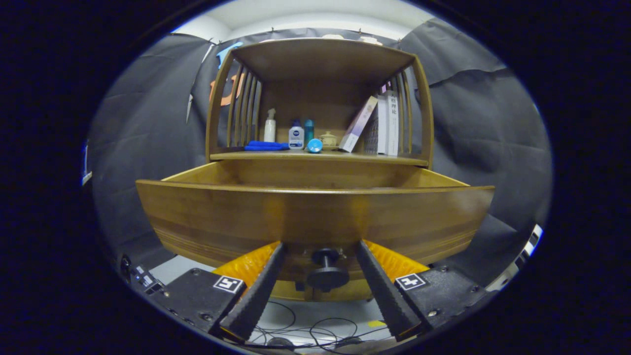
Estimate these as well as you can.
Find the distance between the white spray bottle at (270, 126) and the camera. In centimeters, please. It's 58.8 centimeters away.
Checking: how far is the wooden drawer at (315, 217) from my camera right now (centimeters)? Looks like 13.2 centimeters.
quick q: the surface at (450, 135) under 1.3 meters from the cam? yep
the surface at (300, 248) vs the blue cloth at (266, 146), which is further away The blue cloth at (266, 146) is deeper.
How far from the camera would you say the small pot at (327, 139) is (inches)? Close to 22.4 inches.
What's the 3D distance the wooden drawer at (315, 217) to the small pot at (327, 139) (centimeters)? Estimated: 48.4 centimeters.
